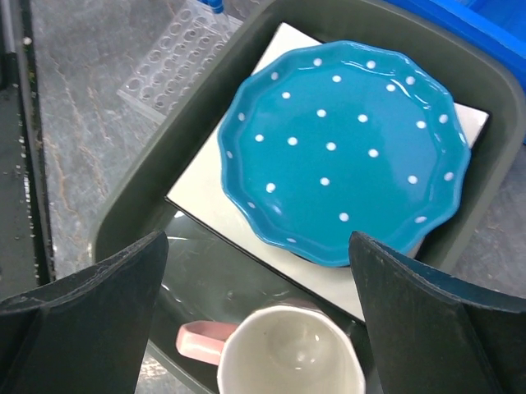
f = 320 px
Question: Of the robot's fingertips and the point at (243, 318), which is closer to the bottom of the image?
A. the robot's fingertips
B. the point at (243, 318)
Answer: B

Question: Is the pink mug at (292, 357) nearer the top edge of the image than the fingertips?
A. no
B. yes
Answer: A

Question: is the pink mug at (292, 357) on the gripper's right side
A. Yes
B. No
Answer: A

